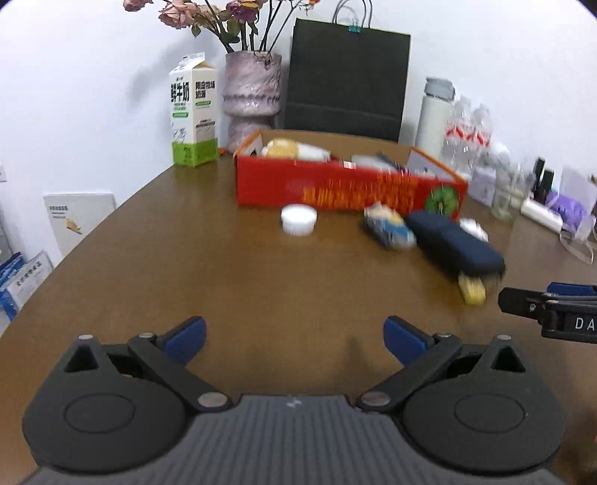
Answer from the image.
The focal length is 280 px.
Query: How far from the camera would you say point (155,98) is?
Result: 61.0 cm
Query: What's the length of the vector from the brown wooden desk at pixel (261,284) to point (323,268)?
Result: 6.2 cm
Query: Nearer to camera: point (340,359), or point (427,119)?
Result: point (340,359)
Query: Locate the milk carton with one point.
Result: (194,112)
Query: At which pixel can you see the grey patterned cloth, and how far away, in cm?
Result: The camera can't see the grey patterned cloth from here.
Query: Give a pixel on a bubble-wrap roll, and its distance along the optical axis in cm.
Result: This photo doesn't show any bubble-wrap roll.
